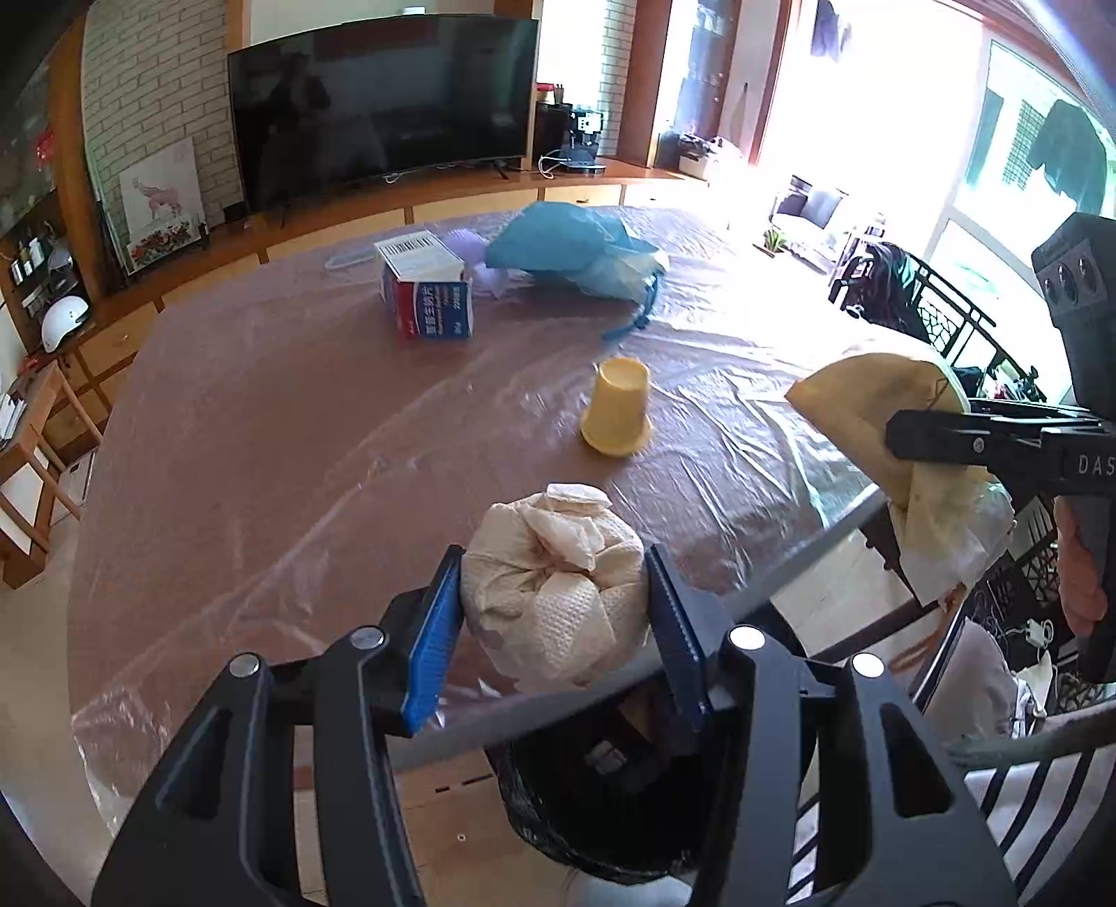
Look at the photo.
- In comparison with the yellow paper cup, is the small blue-and-white carton located at (425,285) positioned left or right in the photo?
(A) right
(B) left
- B
- Is the blue plastic bag located at (572,248) down or up from the yellow paper cup, going by the image?
(A) down
(B) up
- B
- With an aperture of 0.06 m, is the gripper too narrow for the yellow paper cup?
(A) No
(B) Yes
- A
